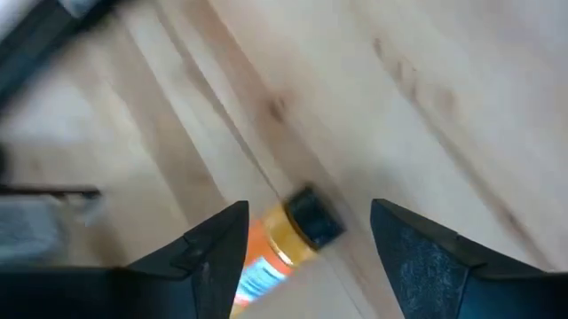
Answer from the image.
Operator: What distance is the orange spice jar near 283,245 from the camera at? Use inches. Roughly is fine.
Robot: 8 in
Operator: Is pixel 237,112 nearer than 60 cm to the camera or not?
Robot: yes
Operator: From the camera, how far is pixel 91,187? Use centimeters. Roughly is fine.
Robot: 31 cm
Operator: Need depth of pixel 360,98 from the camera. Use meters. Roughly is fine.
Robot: 0.23 m
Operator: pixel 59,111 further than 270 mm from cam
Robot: yes
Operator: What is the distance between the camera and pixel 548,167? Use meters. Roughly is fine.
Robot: 0.19 m
